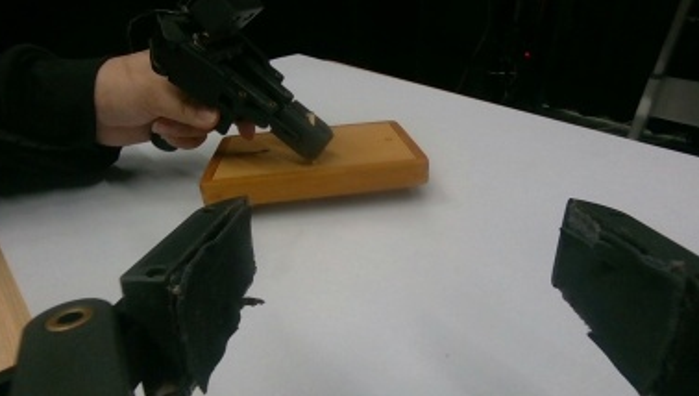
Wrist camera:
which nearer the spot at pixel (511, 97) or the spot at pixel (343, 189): the spot at pixel (343, 189)
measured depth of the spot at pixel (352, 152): 32.9cm
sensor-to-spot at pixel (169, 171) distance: 37.6cm
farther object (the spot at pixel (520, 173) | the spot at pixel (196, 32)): the spot at pixel (520, 173)
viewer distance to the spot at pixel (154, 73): 28.3cm
